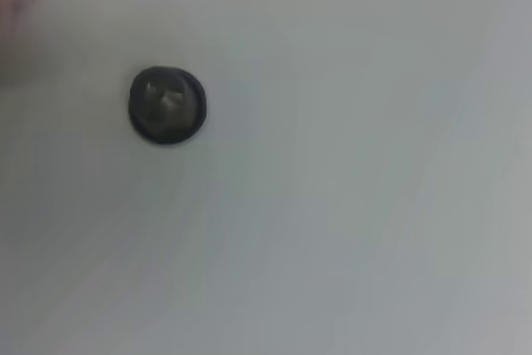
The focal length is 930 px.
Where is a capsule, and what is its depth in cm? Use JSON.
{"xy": [164, 104], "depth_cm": 39.5}
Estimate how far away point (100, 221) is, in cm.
41.0
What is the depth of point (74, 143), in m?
0.419
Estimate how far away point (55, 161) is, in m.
0.417
